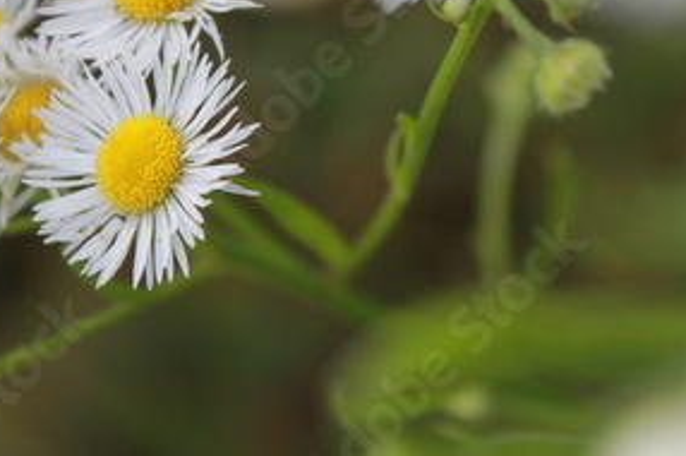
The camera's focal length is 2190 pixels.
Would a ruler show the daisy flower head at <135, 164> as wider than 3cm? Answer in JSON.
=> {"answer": false}
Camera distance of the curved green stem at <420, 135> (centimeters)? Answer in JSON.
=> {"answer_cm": 14.9}
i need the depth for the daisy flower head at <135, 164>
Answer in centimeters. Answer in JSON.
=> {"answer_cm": 13.9}
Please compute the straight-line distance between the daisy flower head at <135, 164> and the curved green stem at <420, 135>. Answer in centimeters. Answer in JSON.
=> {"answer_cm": 2.1}
